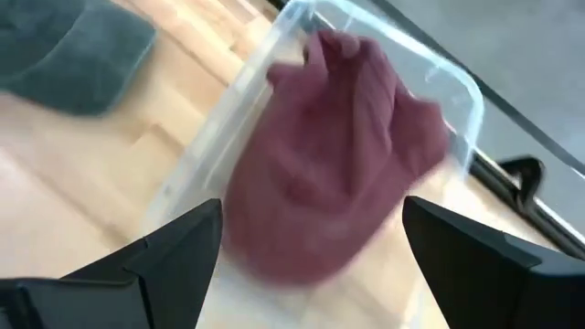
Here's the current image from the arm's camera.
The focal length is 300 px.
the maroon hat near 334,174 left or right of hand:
Right.
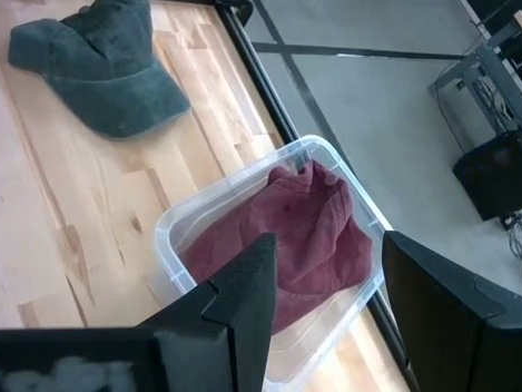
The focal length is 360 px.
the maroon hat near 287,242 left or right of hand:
Left.
